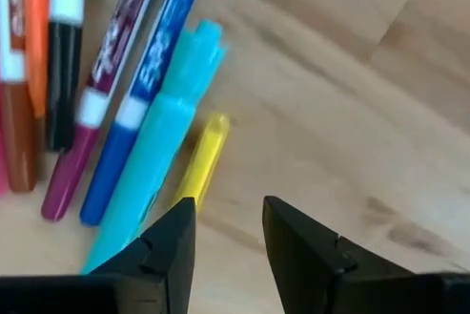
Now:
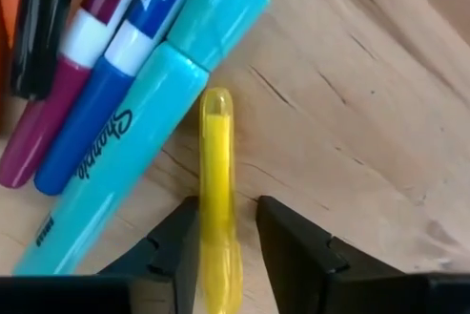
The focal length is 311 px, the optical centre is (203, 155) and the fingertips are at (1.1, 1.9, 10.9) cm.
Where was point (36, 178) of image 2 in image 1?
[81, 214]
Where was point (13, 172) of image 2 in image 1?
[55, 208]
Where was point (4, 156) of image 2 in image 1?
[47, 196]
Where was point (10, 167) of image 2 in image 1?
[52, 204]
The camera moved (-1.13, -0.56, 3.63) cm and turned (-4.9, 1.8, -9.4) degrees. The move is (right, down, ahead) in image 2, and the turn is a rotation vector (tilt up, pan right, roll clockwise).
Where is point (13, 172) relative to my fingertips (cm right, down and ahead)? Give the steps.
Match in image 1: (55, 208)
Lens distortion: small
With the camera's turn undone = (55, 208) rotated by (4.9, -1.8, 9.4) degrees = (39, 156)
Shift in x = 39 - 13 = 26 px
Pixels from centre = 39 - 203 = -164 px
Depth = (focal length * move right - pixels from centre * move ahead) / shift = (311 * (-1.13) - (-164) * 3.63) / 26 = (-351.43 - (-595.32)) / 26 = 243.89 / 26 = 9.4 cm
Right of the camera = (x - centre x) * depth / focal length = (13 - 203) * 9.4 / 311 = -5.7 cm
Down from the camera = (y - centre y) * depth / focal length = (172 - 155) * 9.4 / 311 = 0.5 cm
From the fingertips = (right, down, depth) - fingertips = (-5.7, 0.5, 9.4) - (1.1, 1.9, 10.9) = (-6.8, -1.4, -1.5) cm
Between the fingers? no
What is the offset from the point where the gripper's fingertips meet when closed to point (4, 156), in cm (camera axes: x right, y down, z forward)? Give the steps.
Match in image 1: (47, 196)
Lens distortion: small
With the camera's turn undone = (47, 196) rotated by (4.9, -1.8, 9.4) degrees = (33, 143)
Shift in x = 33 - 4 = 29 px
Pixels from centre = 33 - 203 = -170 px
Depth = (focal length * move right - pixels from centre * move ahead) / shift = (311 * (-1.13) - (-170) * 3.63) / 29 = (-351.43 - (-617.1)) / 29 = 265.67 / 29 = 9.2 cm
Right of the camera = (x - centre x) * depth / focal length = (4 - 203) * 9.2 / 311 = -5.9 cm
Down from the camera = (y - centre y) * depth / focal length = (156 - 155) * 9.2 / 311 = 0.0 cm
From the fingertips = (right, down, depth) - fingertips = (-5.9, 0.0, 9.2) - (1.1, 1.9, 10.9) = (-7.0, -1.9, -1.7) cm
Between the fingers? no
